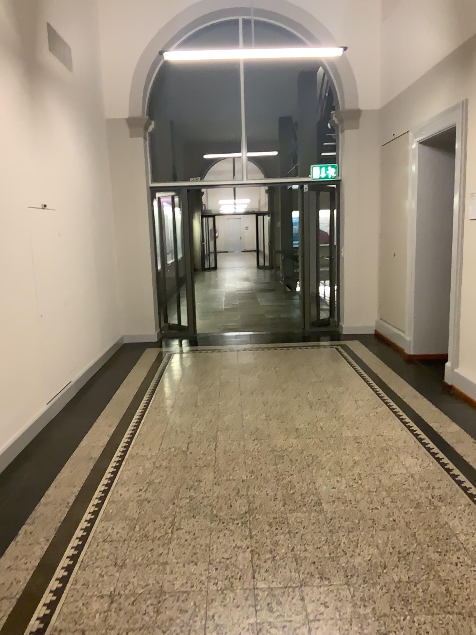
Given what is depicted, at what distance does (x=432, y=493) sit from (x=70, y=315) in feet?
11.4

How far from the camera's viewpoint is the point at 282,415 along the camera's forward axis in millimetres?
4288

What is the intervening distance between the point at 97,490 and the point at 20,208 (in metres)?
2.12

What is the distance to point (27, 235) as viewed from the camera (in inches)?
158

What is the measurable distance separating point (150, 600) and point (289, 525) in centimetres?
82

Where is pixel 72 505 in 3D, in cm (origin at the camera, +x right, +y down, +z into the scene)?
(-92, 105, 297)

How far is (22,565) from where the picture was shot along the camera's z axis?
8.10ft

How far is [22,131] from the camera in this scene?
3995 millimetres

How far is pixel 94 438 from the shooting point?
154 inches

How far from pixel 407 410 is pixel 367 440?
721 millimetres

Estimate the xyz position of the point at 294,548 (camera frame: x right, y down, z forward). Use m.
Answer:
(0.27, 1.09, 2.53)

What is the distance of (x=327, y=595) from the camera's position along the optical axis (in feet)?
7.24

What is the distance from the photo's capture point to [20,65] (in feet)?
13.2

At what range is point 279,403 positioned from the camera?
458 centimetres

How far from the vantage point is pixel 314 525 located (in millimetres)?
2713

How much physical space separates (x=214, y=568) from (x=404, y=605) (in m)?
0.81

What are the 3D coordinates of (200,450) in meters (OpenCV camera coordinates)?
(-0.26, 0.91, 3.66)

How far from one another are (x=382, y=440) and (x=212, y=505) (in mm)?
1411
